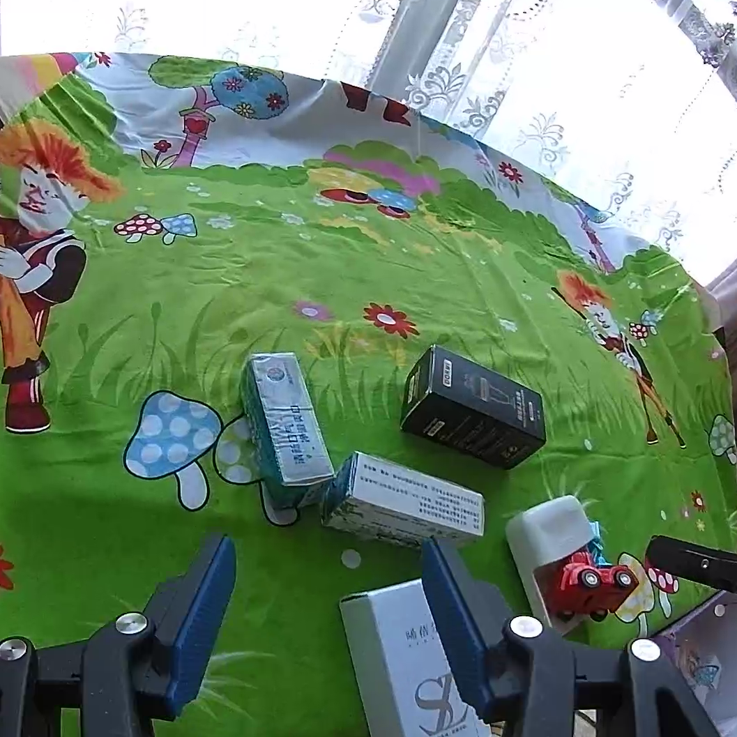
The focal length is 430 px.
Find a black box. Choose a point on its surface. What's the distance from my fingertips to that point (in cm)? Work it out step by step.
Where the fingertips would meet: at (324, 540), depth ≈ 13.1 cm
Black box: at (459, 404), depth ≈ 22.6 cm
Forward = object depth - fingertip depth = 22.6 - 13.1 = 9.5 cm
Right of the fingertips ≈ 7.3 cm
Down from the fingertips ≈ -4.8 cm
Total distance = sqrt(forward^2 + right^2 + down^2) = sqrt(9.5^2 + 7.3^2 + (-4.8)^2) = 12.9 cm
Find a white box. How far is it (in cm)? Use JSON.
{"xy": [420, 725], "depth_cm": 13.9}
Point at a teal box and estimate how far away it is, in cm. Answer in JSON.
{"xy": [296, 470], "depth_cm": 18.3}
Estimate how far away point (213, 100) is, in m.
0.369
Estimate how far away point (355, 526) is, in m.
0.202
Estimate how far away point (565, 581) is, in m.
0.206
